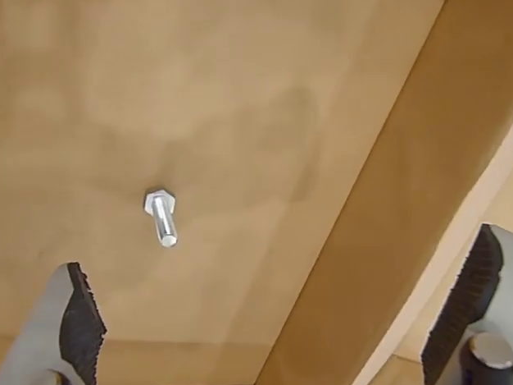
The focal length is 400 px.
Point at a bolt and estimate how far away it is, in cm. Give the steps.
Position in the image: (161, 217)
Edge pixels: (159, 189), (161, 245)
Apparent span = sqrt((161 - 159)^2 + (245 - 189)^2) = 56 px
Physical span: about 2.7 cm
Distance = focal length * physical span / apparent span = 400 * 2.7 / 56 = 19.3 cm
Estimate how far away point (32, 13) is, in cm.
13.6
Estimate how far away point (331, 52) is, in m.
0.184
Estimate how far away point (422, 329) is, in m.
0.408
